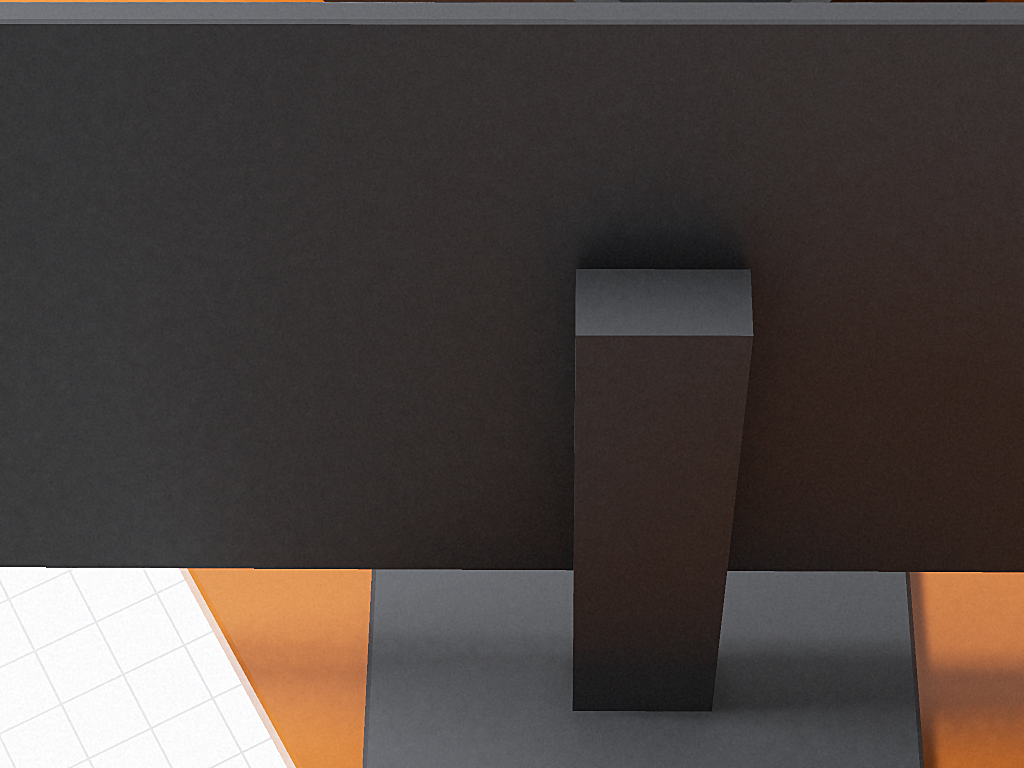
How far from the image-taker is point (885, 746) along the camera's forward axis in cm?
104.1

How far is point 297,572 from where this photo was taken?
3.601ft

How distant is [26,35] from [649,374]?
0.225 metres

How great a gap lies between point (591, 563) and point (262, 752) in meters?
0.959

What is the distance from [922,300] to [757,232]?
2.62 inches

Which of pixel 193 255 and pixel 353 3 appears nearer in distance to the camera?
pixel 353 3

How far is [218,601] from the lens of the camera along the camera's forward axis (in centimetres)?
109.1

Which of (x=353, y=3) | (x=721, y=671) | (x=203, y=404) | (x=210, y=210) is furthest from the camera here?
(x=721, y=671)

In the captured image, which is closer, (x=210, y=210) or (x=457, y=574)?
(x=210, y=210)

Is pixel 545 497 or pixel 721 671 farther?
pixel 721 671

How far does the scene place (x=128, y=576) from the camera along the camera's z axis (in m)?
1.941

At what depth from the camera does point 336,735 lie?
41.64 inches

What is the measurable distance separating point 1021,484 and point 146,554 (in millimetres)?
326

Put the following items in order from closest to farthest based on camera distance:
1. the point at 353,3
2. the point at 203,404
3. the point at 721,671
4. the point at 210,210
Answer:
1. the point at 353,3
2. the point at 210,210
3. the point at 203,404
4. the point at 721,671

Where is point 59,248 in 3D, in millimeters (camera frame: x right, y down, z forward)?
(-142, -43, 833)

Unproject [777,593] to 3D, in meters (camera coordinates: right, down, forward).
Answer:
(0.108, 0.085, 1.077)

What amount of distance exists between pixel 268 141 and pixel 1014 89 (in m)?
0.218

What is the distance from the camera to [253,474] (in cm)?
95.0

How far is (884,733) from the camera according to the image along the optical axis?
1043 millimetres

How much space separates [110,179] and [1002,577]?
456 mm

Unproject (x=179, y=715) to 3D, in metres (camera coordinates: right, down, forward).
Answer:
(-0.236, 0.235, 1.881)

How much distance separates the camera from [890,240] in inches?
32.42

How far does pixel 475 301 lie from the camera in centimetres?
85.5
